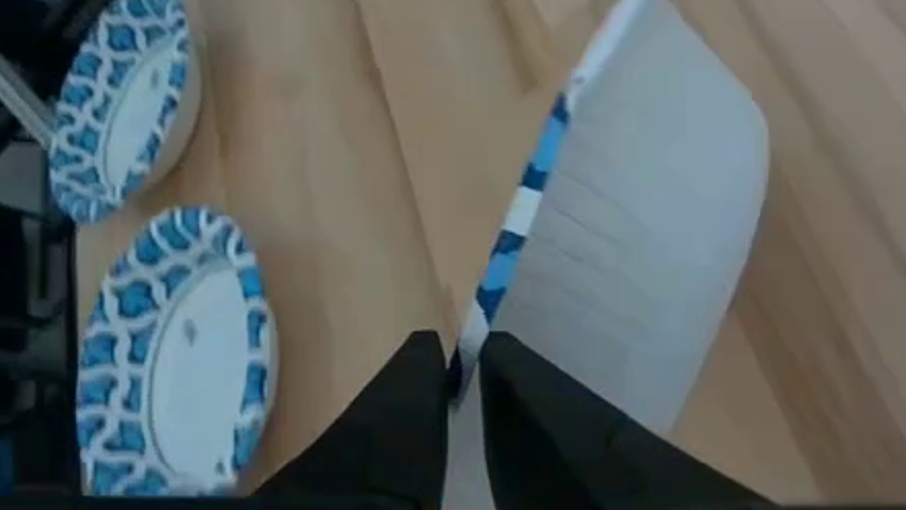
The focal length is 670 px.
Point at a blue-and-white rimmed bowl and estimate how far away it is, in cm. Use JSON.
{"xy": [132, 87], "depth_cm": 54.4}
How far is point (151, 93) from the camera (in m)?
0.53
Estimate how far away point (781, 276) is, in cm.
22.4
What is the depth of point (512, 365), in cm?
9.1
